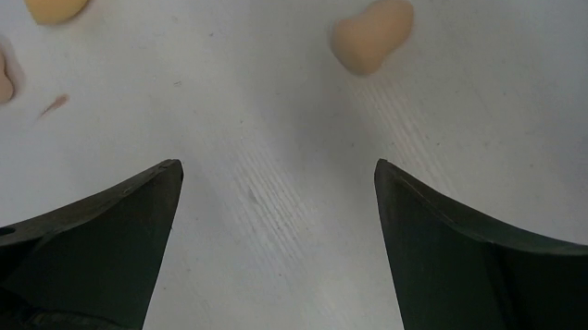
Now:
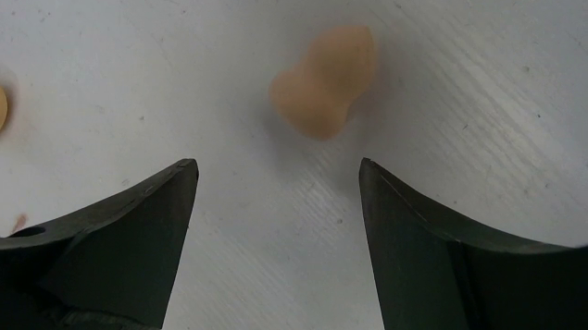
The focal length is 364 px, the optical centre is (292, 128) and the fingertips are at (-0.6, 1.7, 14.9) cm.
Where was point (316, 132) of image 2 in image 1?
[356, 69]
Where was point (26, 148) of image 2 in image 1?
[90, 37]
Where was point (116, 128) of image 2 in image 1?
[184, 37]
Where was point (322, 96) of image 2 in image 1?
[367, 45]
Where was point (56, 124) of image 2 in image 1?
[128, 22]
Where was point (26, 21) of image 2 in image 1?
out of view
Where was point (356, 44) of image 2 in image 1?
[401, 15]
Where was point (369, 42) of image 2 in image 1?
[411, 16]
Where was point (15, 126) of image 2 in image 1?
[87, 15]
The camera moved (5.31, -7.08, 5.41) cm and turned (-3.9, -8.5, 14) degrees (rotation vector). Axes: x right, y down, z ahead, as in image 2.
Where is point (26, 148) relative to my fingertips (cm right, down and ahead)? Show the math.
Match in image 1: (90, 37)
Lens distortion: small
With the camera's turn undone = (90, 37) rotated by (3.9, 8.5, -14) degrees = (135, 61)
Shift in x = 135 - 26 = 109 px
Pixels from centre = 135 - 292 = -157 px
Depth = (focal length × move right - pixels from centre × move ahead) / shift = (364 × 5.31 - (-157) × 5.41) / 109 = (1932.84 - (-849.37)) / 109 = 2782.21 / 109 = 25.5 cm
Right of the camera ≈ -19.0 cm
Down from the camera ≈ 1.4 cm
Offset = (right, down, depth) - fingertips = (-19.0, 1.4, 25.5) - (-0.6, 1.7, 14.9) = (-18.4, -0.3, 10.6) cm
Between the fingers? no
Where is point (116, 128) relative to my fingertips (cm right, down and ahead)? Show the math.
Match in image 1: (184, 37)
Lens distortion: small
With the camera's turn undone = (184, 37) rotated by (3.9, 8.5, -14) degrees = (218, 36)
Shift in x = 218 - 116 = 102 px
Pixels from centre = 218 - 292 = -74 px
Depth = (focal length × move right - pixels from centre × move ahead) / shift = (364 × 5.31 - (-74) × 5.41) / 102 = (1932.84 - (-400.34)) / 102 = 2333.18 / 102 = 22.9 cm
Right of the camera ≈ -11.2 cm
Down from the camera ≈ 0.0 cm
Offset = (right, down, depth) - fingertips = (-11.2, 0.0, 22.9) - (-0.6, 1.7, 14.9) = (-10.6, -1.7, 8.0) cm
Between the fingers? no
